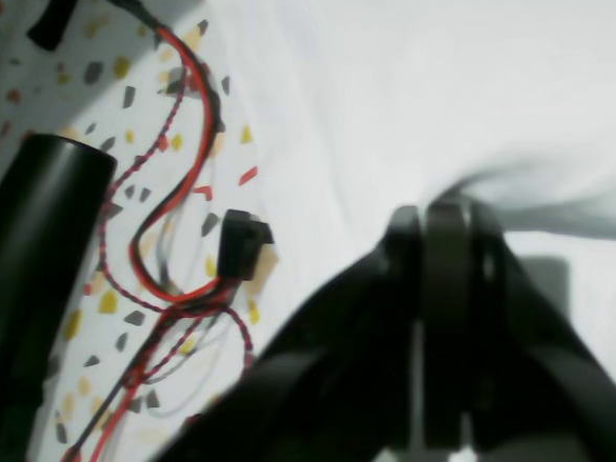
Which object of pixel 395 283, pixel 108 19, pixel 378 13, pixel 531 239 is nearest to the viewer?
pixel 395 283

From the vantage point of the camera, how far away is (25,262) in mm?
295

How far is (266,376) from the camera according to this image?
78 mm

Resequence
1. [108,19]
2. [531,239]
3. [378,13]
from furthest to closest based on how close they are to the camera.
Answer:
[108,19] → [378,13] → [531,239]

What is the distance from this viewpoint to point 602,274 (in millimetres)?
138

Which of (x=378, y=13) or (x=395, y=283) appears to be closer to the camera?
(x=395, y=283)

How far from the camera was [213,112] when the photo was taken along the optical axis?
274 mm

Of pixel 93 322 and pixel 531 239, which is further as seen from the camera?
pixel 93 322

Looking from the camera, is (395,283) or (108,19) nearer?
(395,283)

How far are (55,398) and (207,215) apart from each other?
0.386 feet

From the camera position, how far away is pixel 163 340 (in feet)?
0.823

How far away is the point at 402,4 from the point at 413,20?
0.033 ft

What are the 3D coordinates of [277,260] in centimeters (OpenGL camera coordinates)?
(-1.0, -1.1, -22.1)

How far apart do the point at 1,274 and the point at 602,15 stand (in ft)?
0.889

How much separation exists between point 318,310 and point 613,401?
0.046m

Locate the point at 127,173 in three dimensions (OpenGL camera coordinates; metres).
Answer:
(-0.082, 0.026, -0.305)

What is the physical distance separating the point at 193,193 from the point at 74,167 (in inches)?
2.97

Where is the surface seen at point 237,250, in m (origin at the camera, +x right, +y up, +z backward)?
(-0.024, -0.008, -0.220)

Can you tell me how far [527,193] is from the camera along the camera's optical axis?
0.518 feet

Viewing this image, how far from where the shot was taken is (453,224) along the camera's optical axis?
0.102m

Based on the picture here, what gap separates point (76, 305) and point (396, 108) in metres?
0.187

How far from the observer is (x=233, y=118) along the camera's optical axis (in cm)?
26.4

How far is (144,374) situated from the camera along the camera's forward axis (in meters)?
0.253
